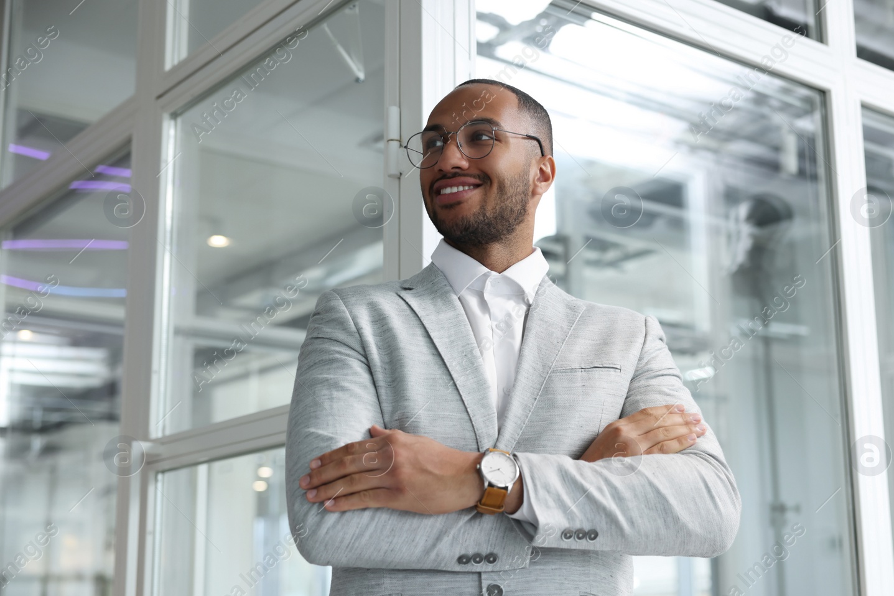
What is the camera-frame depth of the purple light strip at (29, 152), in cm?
382.4
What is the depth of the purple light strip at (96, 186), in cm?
318.4
